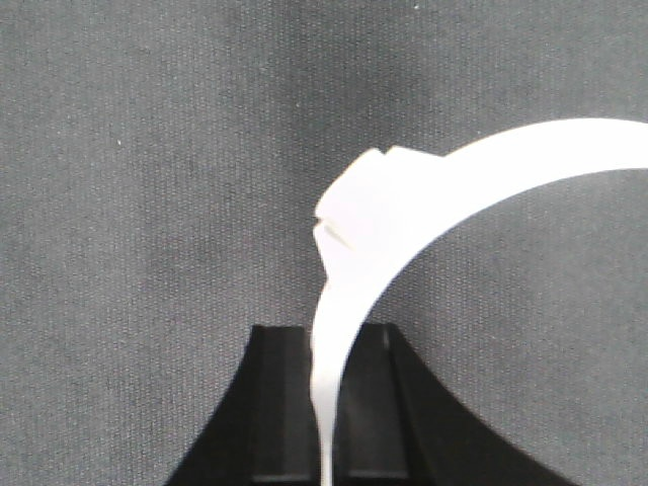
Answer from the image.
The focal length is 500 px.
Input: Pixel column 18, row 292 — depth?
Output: ~246 mm
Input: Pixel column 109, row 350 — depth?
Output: ~241 mm
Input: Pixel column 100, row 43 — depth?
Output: ~239 mm
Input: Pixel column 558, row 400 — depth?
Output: ~226 mm
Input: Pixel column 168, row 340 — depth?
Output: ~238 mm
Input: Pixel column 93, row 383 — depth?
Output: ~242 mm
